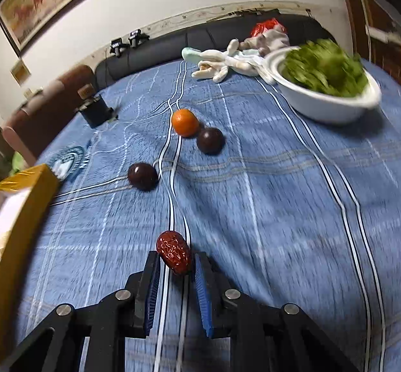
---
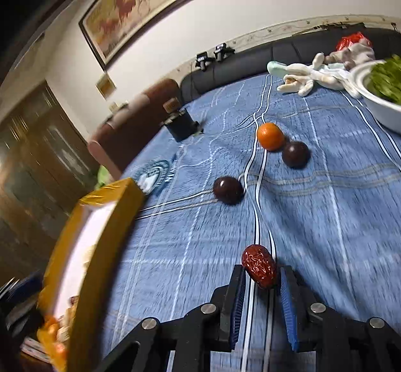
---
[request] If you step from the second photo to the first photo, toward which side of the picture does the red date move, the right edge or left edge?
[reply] left edge
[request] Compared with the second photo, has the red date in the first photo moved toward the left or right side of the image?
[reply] left
